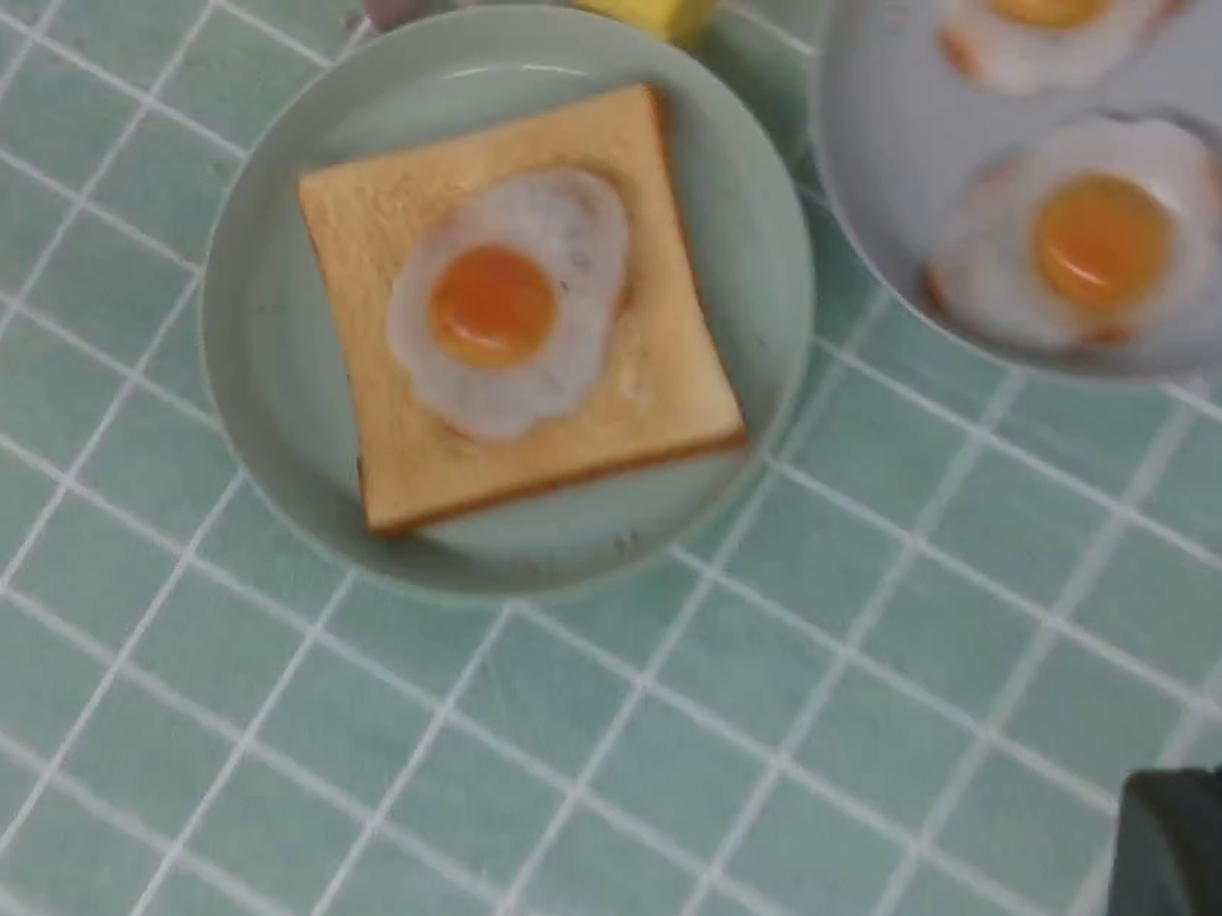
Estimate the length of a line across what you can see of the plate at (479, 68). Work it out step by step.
Real size ≈ 18.9 cm
Opposite edges: (202, 302), (812, 302)
Size in pixels = 812 - 202 = 610 px
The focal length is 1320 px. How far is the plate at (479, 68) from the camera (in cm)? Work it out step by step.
Depth = focal length · real size / size in pixels = 1320 · 18.9 / 610 = 40.9 cm
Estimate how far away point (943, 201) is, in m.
0.41
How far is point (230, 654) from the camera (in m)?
0.42
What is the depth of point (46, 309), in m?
0.44
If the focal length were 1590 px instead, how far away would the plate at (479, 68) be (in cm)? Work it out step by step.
Depth = focal length · real size / size in pixels = 1590 · 18.9 / 610 = 49.3 cm
